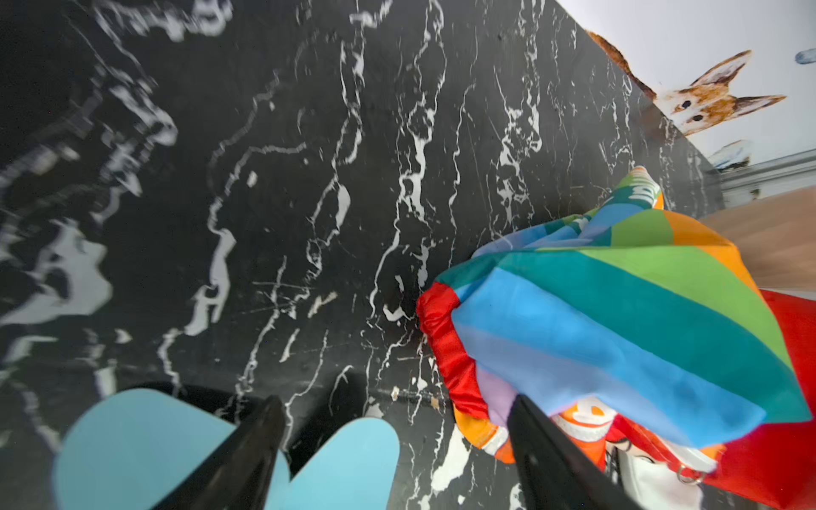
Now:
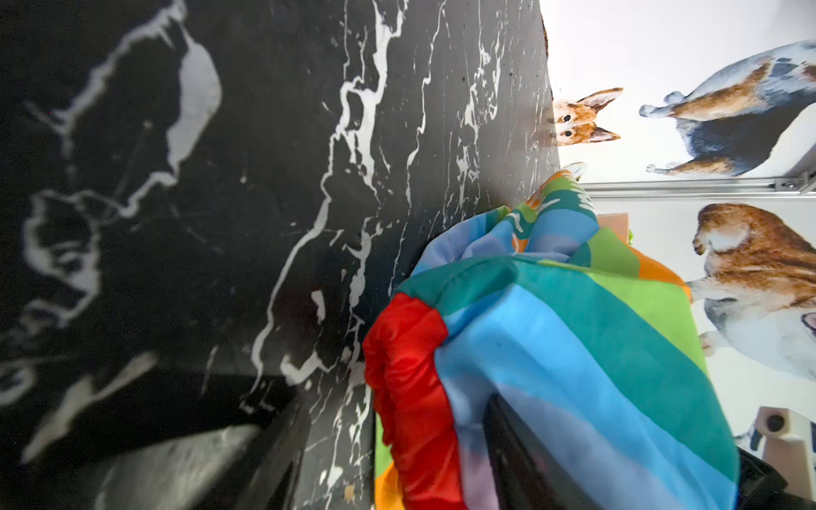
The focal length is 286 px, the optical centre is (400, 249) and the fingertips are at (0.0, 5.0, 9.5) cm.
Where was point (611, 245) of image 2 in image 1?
[643, 224]
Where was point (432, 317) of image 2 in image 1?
[448, 291]
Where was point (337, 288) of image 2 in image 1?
[409, 275]
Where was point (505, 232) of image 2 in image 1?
[563, 234]
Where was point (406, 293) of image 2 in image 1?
[436, 280]
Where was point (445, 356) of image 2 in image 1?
[457, 313]
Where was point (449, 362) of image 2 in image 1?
[459, 316]
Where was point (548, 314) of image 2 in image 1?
[524, 283]
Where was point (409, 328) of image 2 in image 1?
[434, 297]
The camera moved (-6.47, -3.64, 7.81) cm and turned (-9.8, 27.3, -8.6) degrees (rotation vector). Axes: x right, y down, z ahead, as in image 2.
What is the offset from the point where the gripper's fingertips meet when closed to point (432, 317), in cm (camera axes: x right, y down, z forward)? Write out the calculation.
In image 1: (448, 291)
Lens distortion: small
Without the rotation = (448, 291) rotated by (9.8, -27.3, 8.6) degrees = (305, 238)
Disparity in x = 305 - 432 = -127 px
Pixels from centre = 305 - 400 = -95 px
Depth = (focal length × move right - pixels from centre × move ahead) / disparity = (286 × (-6.47) - (-95) × 7.81) / (-127) = (-1850.42 - (-741.95)) / (-127) = -1108.47 / (-127) = 8.7 cm
Right of the camera ≈ 1.0 cm
Down from the camera ≈ 1.9 cm
Offset = (right, down, depth) - fingertips = (1.0, 1.9, 8.7) - (0.0, 5.0, 9.5) = (1.0, -3.1, -0.8) cm
If I closed now, would that point be between the fingertips? no
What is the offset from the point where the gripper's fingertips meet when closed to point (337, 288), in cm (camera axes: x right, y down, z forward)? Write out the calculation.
In image 1: (409, 275)
Lens distortion: small
Without the rotation = (409, 275) rotated by (9.8, -27.3, 8.6) degrees = (263, 215)
Disparity in x = 263 - 337 = -74 px
Pixels from centre = 263 - 400 = -137 px
Depth = (focal length × move right - pixels from centre × move ahead) / disparity = (286 × (-6.47) - (-137) × 7.81) / (-74) = (-1850.42 - (-1069.97)) / (-74) = -780.45 / (-74) = 10.5 cm
Right of the camera = (x - centre x) × depth / focal length = (337 - 400) × 10.5 / 286 = -2.3 cm
Down from the camera = (y - centre y) × depth / focal length = (288 - 249) × 10.5 / 286 = 1.4 cm
Offset = (right, down, depth) - fingertips = (-2.3, 1.4, 10.5) - (0.0, 5.0, 9.5) = (-2.3, -3.6, 1.0) cm
If I closed now, would that point be between the fingertips? no
